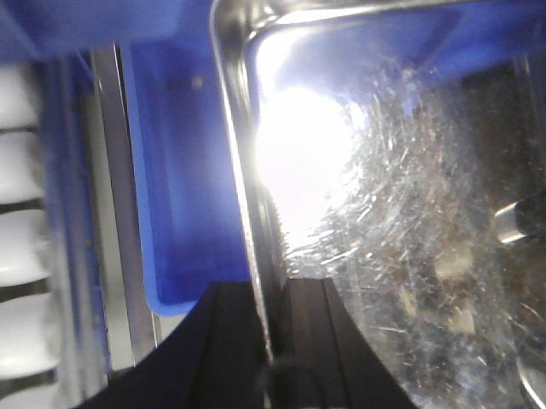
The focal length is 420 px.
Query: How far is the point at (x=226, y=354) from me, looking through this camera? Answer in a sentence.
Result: The point at (x=226, y=354) sits about 8.3 centimeters away.
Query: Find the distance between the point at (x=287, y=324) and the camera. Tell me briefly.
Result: About 9.3 centimeters from the camera.
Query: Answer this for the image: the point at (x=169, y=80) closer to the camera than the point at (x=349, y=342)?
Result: No
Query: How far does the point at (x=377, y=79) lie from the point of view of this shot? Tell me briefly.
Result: About 18.8 centimeters from the camera.
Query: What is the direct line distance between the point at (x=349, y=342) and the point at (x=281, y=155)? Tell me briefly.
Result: Looks like 10.4 centimeters.
